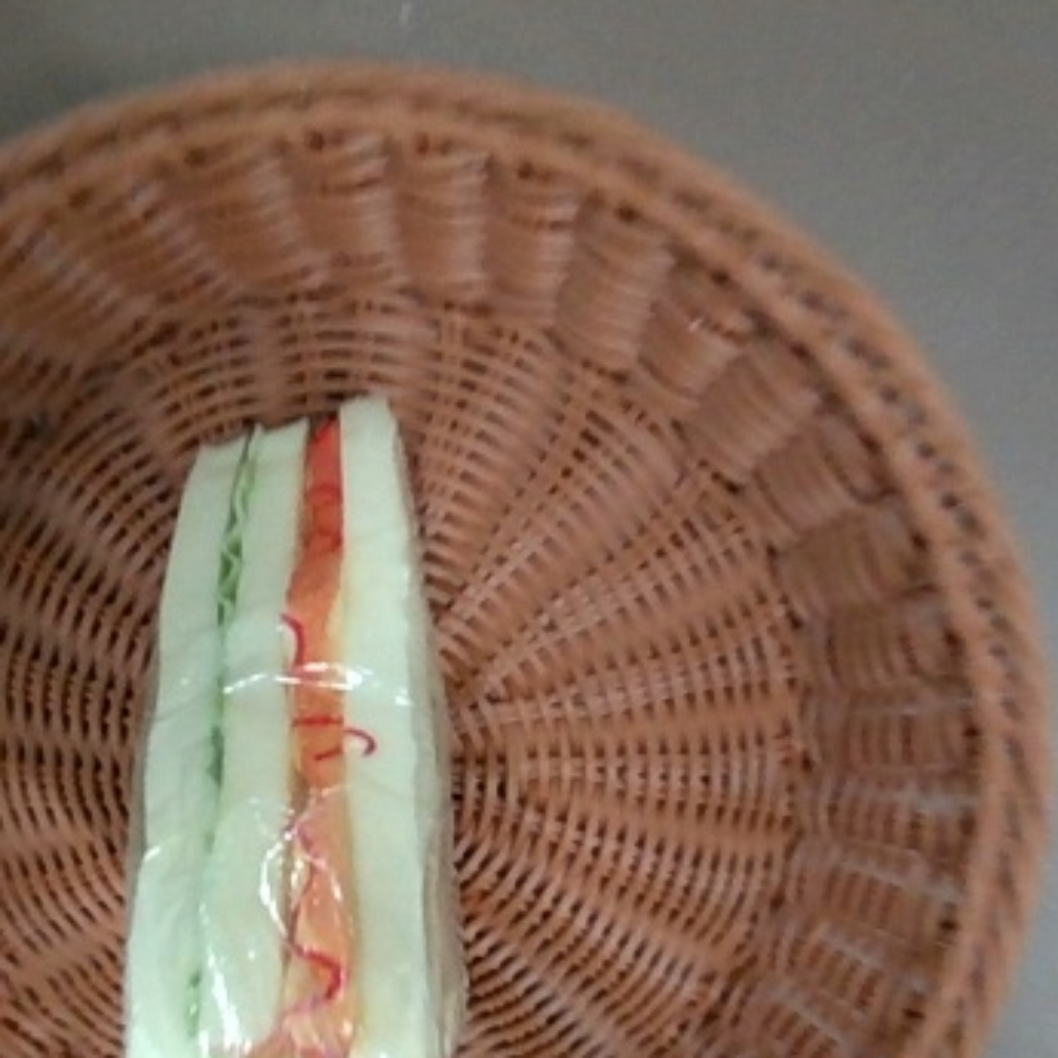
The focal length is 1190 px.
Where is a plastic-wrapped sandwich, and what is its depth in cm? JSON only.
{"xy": [289, 805], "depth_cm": 23.4}
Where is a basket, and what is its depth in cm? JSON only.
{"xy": [731, 697], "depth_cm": 29.2}
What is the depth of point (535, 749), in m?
0.293
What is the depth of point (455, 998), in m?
0.247
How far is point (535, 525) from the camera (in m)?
0.289
